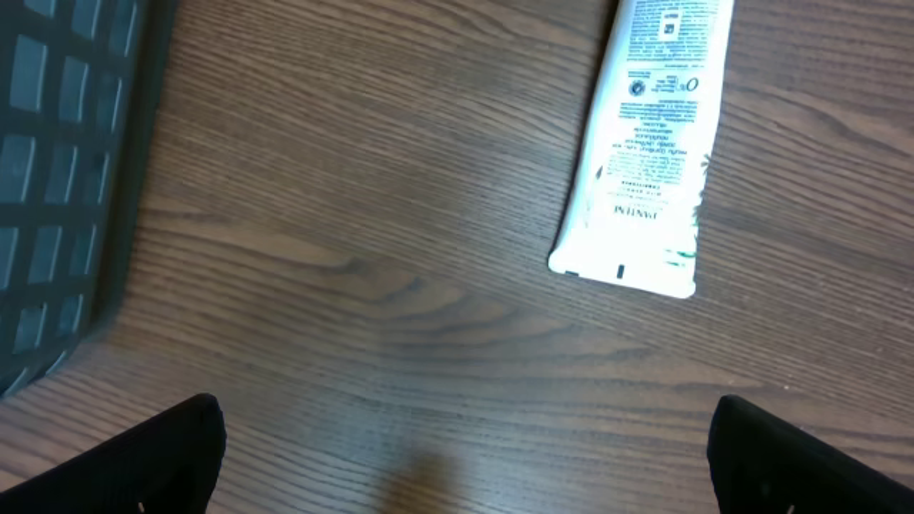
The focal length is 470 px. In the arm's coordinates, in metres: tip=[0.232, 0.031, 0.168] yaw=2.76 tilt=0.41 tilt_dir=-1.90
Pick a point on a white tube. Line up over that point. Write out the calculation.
White tube: at (626, 244)
Going straight down, the gripper lands at: (463, 301)
Error right in the picture ≈ 0.084 m
Error up in the picture ≈ 0.036 m
Picture right, in the arm's axes = (cos(yaw), sin(yaw)) = (cos(2.76), sin(2.76)) = (-0.928, 0.372)
Picture up, in the arm's axes = (-sin(yaw), cos(yaw)) = (-0.372, -0.928)
Move = error right × picture right + error up × picture up = 0.084 × (-0.928, 0.372) + 0.036 × (-0.372, -0.928) = (-0.091, -0.002) m
Goal = tip + move = (0.232, 0.031) + (-0.091, -0.002) = (0.141, 0.029) m
Distance to move = √((-0.091)² + (-0.002)²) = 0.091 m
Lined up to begin with (within 0.02 m)? 0.091 ≥ 0.02, so no
